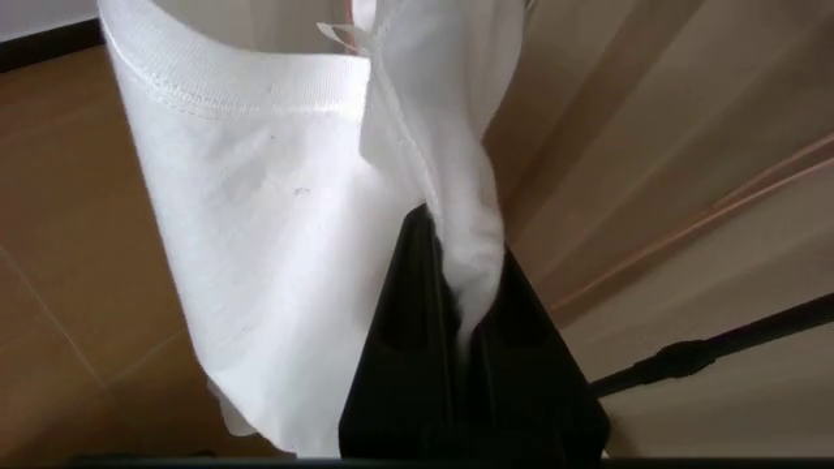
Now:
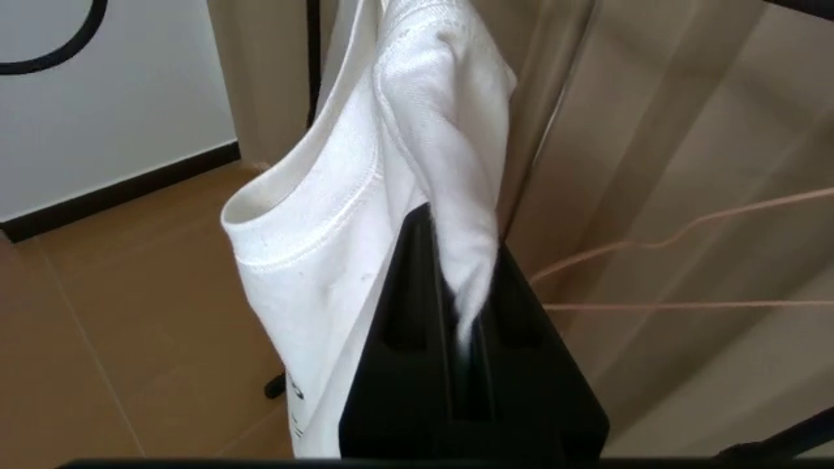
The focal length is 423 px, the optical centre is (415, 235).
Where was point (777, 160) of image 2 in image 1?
[777, 61]
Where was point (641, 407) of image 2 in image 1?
[580, 304]
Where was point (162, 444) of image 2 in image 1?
[94, 337]
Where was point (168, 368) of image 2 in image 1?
[93, 259]
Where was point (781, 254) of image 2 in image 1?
[749, 164]
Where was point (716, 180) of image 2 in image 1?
[706, 80]
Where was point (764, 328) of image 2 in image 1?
[712, 236]
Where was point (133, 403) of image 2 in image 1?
[55, 296]
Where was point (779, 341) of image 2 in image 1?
[723, 248]
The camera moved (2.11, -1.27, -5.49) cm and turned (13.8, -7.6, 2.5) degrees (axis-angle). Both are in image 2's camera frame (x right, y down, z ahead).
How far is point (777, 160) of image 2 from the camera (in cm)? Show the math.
In image 1: (777, 61)
Lens distortion: small
With the camera's turn undone = (777, 61) rotated by (-13.8, 7.6, -2.5) degrees = (846, 140)
Disparity in x = 846 - 777 = 69 px
Pixels from centre = 846 - 415 = 431 px
Depth = (focal length * move right - pixels from centre * move ahead) / disparity = (423 * 2.11 - 431 * (-5.49)) / 69 = (892.53 - (-2366.19)) / 69 = 3258.72 / 69 = 47.2 cm
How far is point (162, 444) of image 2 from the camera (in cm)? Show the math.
In image 1: (94, 337)
Lens distortion: small
With the camera's turn undone = (94, 337) rotated by (-13.8, 7.6, -2.5) degrees = (157, 452)
Disparity in y = 452 - 444 = 8 px, too small to triangulate
Depth by eye: about 101.1 cm
